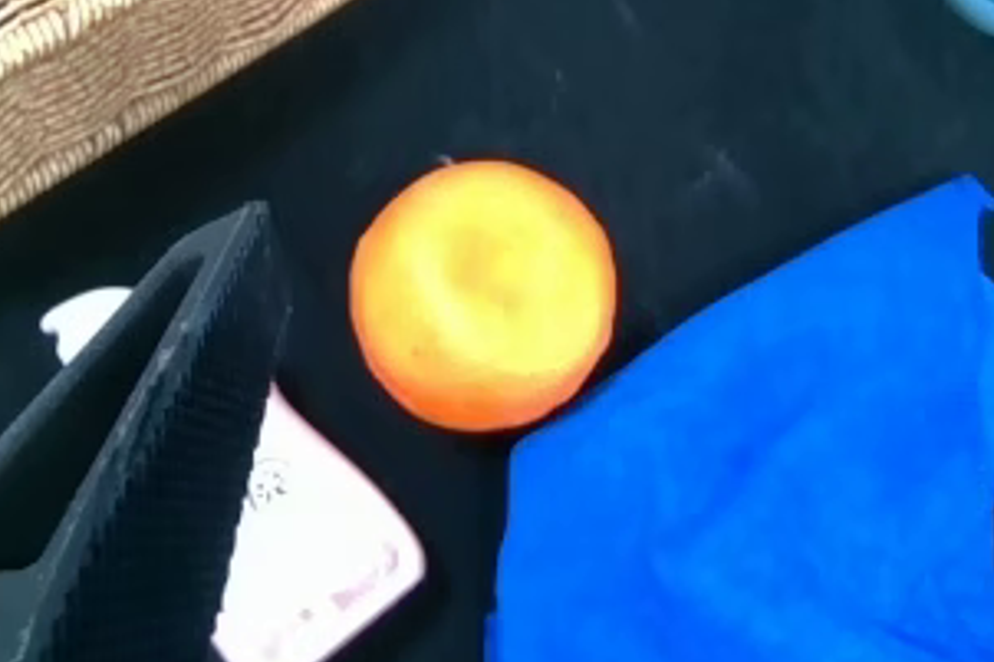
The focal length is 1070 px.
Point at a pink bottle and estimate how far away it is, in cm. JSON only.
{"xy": [307, 578], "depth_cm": 25.8}
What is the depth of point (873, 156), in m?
0.390
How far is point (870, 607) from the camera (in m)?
0.285
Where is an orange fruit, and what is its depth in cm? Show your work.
Position in the image: (488, 294)
Endpoints: (483, 159), (483, 433)
Apparent span = 433 - 159 = 274 px
Actual span ~ 7.4 cm
Distance from the camera = focal length * actual span / apparent span = 1070 * 7.4 / 274 = 28.9 cm
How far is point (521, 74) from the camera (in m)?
0.365
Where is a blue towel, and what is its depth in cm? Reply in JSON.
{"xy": [791, 528], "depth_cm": 28.8}
